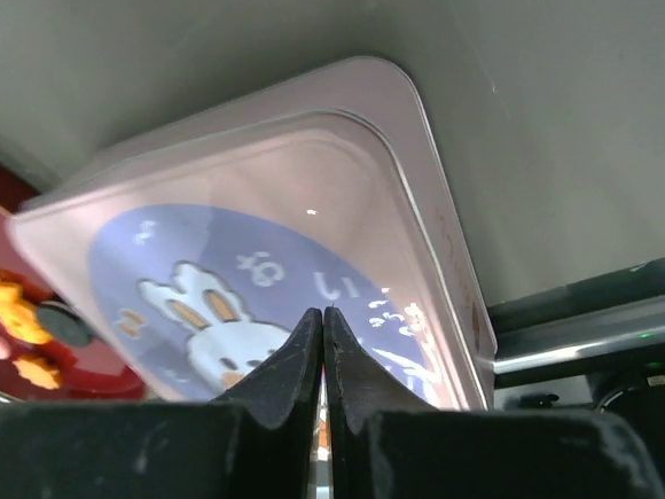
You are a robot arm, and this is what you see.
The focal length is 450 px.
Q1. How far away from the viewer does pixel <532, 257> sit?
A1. Around 0.199 metres.

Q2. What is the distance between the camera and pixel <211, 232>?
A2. The depth is 0.155 metres.

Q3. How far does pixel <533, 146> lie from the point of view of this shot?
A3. It's about 0.167 metres away.

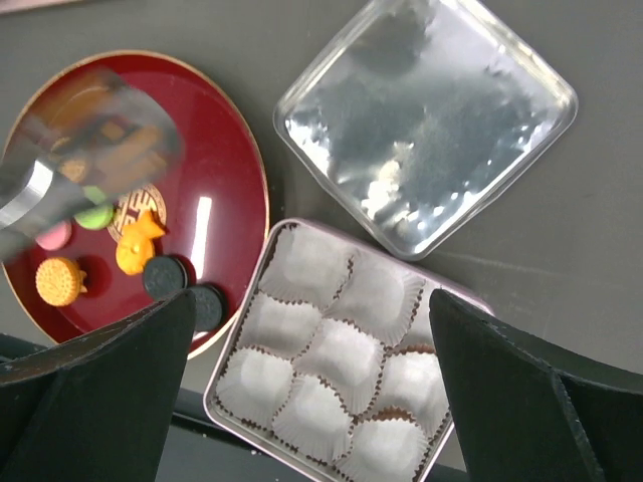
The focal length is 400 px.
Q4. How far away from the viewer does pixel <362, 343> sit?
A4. Around 0.324 metres.

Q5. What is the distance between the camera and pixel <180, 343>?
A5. The depth is 0.131 metres.

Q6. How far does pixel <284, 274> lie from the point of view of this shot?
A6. It's about 0.348 metres away.

